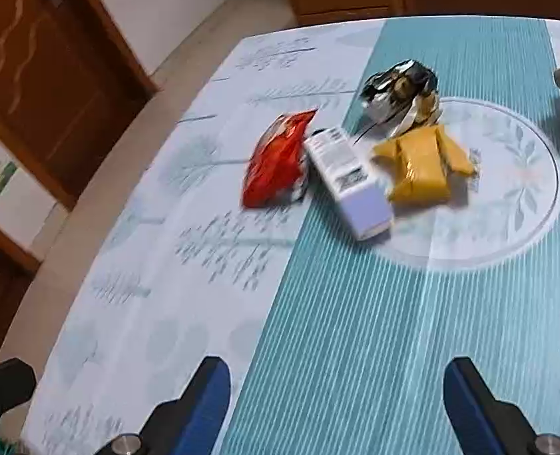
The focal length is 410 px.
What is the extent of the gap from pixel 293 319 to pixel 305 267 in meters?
0.045

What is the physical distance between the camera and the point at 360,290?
0.291 meters

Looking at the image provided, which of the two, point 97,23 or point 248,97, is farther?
point 97,23

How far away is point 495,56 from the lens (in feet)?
1.308

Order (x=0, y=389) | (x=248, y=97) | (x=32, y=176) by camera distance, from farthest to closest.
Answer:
1. (x=32, y=176)
2. (x=248, y=97)
3. (x=0, y=389)

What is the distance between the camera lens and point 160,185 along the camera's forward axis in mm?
467

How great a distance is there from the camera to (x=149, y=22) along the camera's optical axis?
7.218 ft

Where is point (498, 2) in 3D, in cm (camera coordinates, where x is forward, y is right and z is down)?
(128.4, 83.2, -93.1)

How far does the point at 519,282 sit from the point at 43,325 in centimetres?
171.6

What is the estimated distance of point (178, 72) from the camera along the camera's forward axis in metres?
2.330

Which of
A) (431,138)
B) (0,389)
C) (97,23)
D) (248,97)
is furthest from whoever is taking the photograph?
(97,23)

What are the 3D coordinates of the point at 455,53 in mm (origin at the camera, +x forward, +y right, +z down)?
(425, 202, -213)

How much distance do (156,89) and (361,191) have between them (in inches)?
89.68

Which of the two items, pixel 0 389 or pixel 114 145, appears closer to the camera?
pixel 0 389

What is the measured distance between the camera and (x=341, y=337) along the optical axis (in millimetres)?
275

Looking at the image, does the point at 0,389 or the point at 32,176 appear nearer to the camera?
the point at 0,389

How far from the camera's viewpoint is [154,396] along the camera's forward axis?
302 mm

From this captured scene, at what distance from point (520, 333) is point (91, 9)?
233.5 cm

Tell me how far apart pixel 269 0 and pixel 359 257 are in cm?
286.1

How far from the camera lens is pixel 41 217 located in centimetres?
174.7

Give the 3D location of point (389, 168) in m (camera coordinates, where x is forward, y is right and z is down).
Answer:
(0.351, 0.096, -0.054)

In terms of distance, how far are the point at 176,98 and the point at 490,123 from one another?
80.11 inches

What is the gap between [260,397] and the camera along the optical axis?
0.270 metres
